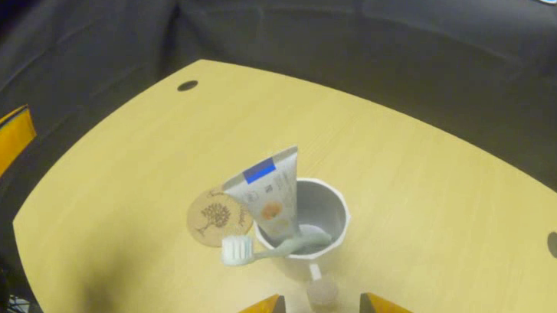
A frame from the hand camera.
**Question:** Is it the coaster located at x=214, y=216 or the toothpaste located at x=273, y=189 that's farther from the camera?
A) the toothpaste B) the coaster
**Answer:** B)

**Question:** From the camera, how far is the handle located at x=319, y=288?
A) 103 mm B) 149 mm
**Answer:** B)

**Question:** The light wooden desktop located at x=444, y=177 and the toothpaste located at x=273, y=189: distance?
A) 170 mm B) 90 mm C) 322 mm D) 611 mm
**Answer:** C)

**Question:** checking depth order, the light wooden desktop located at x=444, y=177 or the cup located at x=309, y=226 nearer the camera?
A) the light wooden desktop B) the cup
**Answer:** B)

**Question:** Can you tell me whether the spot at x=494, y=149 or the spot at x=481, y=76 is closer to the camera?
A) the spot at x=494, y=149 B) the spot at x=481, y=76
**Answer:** B)

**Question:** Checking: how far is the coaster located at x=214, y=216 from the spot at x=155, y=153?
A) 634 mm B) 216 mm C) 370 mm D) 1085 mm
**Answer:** B)

